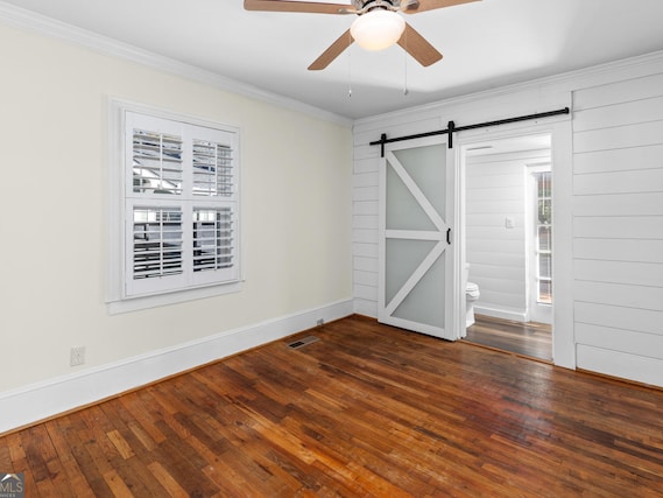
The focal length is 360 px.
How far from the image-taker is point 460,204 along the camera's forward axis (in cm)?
401

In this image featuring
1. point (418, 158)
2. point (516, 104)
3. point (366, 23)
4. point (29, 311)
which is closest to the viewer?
point (366, 23)

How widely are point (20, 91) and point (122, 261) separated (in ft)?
4.19

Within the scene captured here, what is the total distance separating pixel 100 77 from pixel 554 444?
12.9 feet

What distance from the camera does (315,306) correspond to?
14.7 feet

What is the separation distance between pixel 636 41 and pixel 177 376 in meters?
4.47

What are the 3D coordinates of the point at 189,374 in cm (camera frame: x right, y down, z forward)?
(-125, 110, 309)

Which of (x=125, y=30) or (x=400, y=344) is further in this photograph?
(x=400, y=344)

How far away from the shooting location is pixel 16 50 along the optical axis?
7.41 feet

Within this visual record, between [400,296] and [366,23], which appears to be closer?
[366,23]

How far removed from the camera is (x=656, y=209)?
292 cm

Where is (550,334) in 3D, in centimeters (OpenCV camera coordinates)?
(258, 100, 427)

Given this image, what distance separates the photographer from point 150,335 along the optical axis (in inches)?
115

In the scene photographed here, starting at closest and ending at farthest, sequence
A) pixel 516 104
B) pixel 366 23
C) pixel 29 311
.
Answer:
pixel 366 23 < pixel 29 311 < pixel 516 104

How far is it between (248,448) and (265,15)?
2707mm

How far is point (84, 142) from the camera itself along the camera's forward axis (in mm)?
2547

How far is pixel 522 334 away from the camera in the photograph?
14.1ft

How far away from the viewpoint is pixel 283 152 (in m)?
3.99

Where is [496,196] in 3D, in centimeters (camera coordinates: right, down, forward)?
(227, -72, 497)

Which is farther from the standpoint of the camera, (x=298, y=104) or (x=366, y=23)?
(x=298, y=104)

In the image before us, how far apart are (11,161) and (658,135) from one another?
4711mm

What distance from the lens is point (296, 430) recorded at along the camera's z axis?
7.53ft

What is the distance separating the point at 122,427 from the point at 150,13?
2699mm
